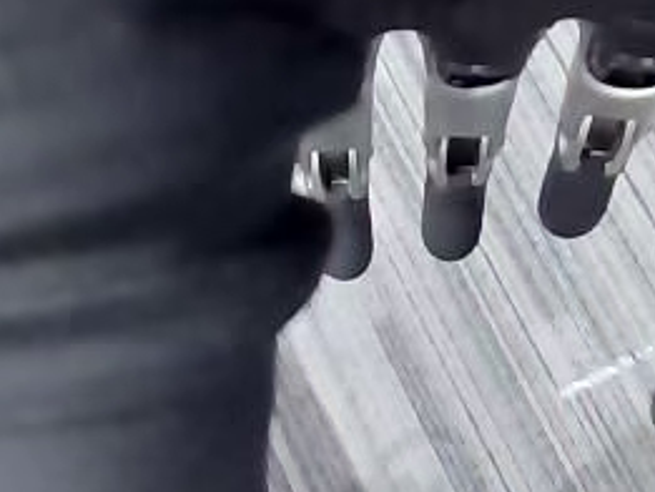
### Could you tell me how far apart the spot at pixel (43, 249) and the spot at pixel (312, 450) really are? Reply in plain English.
About 62.5 centimetres.

### Given the spot at pixel (593, 412) and the spot at pixel (360, 48), return the one closer to the camera. Reply in plain English.
The spot at pixel (360, 48) is nearer the lens.

### Depth to the spot at pixel (598, 121), please. Reply in plain English.
Depth: 15.5 centimetres.

### The spot at pixel (312, 450) closer than 120 centimetres to the lens? Reply YES or NO.
YES

### When you look at this photo, can you tell me which of the two, the spot at pixel (43, 249) or the spot at pixel (440, 380), is positioned farther away from the camera that took it? Reply in plain English.
The spot at pixel (440, 380) is more distant.

### Distance from the spot at pixel (440, 380) to the spot at pixel (598, 121)? Reply in plain English.
My estimate is 47.3 centimetres.

